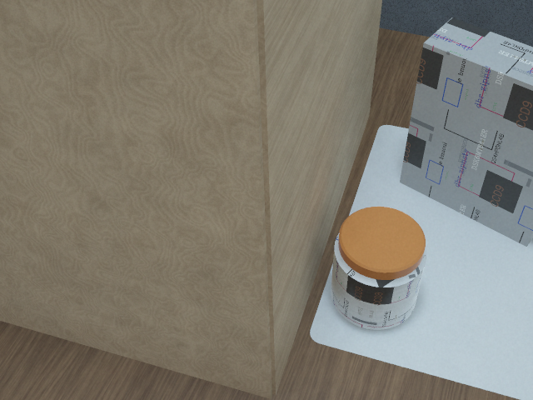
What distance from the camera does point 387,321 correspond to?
2.150ft

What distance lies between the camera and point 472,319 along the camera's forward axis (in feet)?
2.224

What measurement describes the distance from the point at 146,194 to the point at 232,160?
0.274ft

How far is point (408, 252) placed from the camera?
61.4 cm

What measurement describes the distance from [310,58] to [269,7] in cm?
12.4

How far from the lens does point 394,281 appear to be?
0.613 metres

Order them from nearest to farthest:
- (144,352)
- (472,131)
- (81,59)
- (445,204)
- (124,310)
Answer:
(81,59)
(124,310)
(144,352)
(472,131)
(445,204)

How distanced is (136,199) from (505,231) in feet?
1.494

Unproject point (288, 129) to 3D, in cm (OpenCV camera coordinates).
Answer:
(1.5, -4.6, 44.0)

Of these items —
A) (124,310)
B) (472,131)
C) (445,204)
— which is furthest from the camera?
(445,204)

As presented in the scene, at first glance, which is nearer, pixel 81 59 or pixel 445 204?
pixel 81 59

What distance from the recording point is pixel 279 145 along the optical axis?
0.424m

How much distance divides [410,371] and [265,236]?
0.887 ft

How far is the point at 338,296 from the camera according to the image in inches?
26.13

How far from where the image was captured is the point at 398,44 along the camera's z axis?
101.1 centimetres

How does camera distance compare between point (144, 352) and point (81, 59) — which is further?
point (144, 352)

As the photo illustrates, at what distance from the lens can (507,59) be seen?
0.642m

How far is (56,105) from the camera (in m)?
0.421

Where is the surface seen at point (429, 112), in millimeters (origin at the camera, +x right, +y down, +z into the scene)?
(174, -94, 715)

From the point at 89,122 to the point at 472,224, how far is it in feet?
1.619

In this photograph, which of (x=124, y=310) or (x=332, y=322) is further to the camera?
(x=332, y=322)

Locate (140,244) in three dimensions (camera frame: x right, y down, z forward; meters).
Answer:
(-0.096, 0.034, 0.506)

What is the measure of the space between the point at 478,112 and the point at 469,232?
0.493ft
